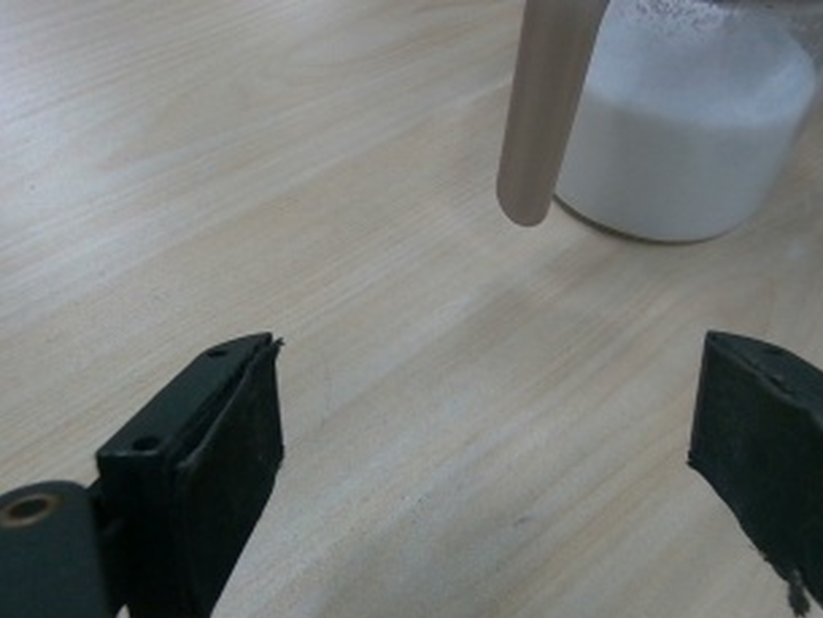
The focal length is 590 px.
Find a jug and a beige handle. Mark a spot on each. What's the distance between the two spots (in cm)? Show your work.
Jug: at (667, 90), depth ~ 15.1 cm
Beige handle: at (551, 41), depth ~ 12.4 cm
Gap in the image plane ~ 3.5 cm
Depth gap = 15.1 - 12.4 = 2.7 cm
Total distance = sqrt(gap in the image plane**2 + depth gap**2) = sqrt(3.5**2 + 2.7**2) = 4.4 cm
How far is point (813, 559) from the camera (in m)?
0.071
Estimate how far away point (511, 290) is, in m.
0.177
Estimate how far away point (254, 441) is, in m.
0.085
